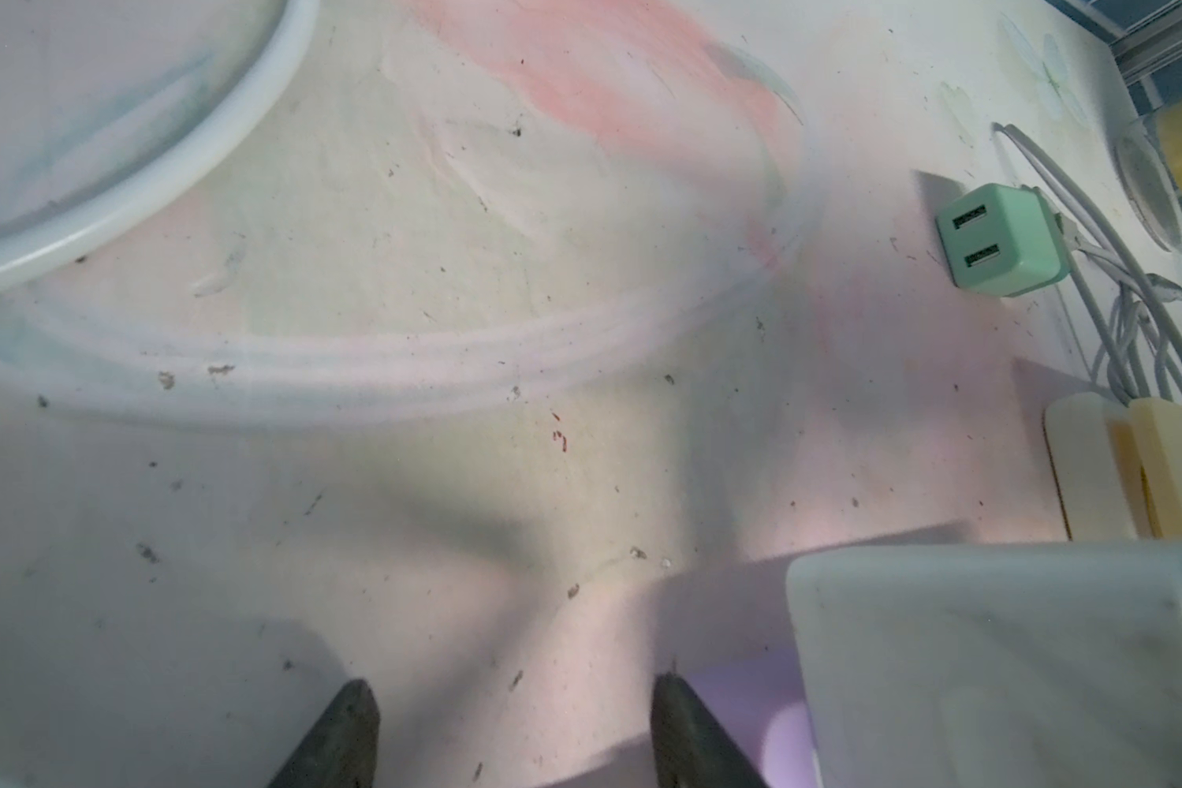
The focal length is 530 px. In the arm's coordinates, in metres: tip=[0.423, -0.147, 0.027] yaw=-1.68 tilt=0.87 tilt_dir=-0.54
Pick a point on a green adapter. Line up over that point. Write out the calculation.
Green adapter: at (999, 230)
Where the gripper would land: (481, 671)
Gap right in the picture ~ 0.232 m
Gap up in the picture ~ 0.148 m
Picture right, in the arm's axes = (cos(yaw), sin(yaw)) = (cos(-1.68), sin(-1.68)) = (-0.109, -0.994)
Picture up, in the arm's axes = (-sin(yaw), cos(yaw)) = (0.994, -0.109)
Move = gap right * picture right + gap up * picture up = 0.232 * (-0.109, -0.994) + 0.148 * (0.994, -0.109) = (0.122, -0.247) m
Goal = tip + move = (0.423, -0.147) + (0.122, -0.247) = (0.545, -0.394) m
Distance to move = sqrt(0.122**2 + (-0.247)**2) = 0.275 m
Lined up already (within 0.02 m)? 0.275 >= 0.02, so no
